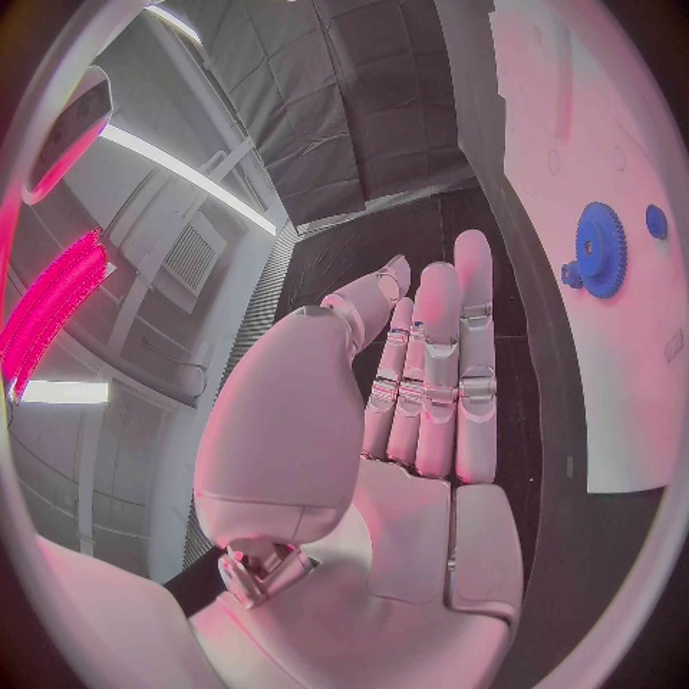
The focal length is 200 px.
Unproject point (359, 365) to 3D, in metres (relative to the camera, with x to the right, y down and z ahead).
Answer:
(0.048, 0.061, 0.786)

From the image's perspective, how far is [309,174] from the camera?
101.6 cm

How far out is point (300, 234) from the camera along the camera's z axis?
1496mm

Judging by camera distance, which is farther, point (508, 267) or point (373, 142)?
point (373, 142)

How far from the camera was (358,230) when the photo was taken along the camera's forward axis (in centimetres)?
115.0

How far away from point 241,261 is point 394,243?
5.614 feet

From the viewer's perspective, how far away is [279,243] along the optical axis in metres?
1.640

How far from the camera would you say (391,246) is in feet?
3.172

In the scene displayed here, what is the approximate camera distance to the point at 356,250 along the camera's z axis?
1.072 metres

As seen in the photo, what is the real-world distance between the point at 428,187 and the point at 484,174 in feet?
2.760

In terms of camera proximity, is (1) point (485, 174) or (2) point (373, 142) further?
(2) point (373, 142)

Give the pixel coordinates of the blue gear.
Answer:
[600,249]

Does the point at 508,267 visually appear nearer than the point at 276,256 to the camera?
Yes

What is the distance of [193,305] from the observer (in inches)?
57.80

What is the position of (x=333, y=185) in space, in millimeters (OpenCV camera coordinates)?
(-90, -818, 1075)

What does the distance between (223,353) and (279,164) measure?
1154 mm

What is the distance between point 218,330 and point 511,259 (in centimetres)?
186.1

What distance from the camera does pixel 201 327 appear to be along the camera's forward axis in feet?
4.963
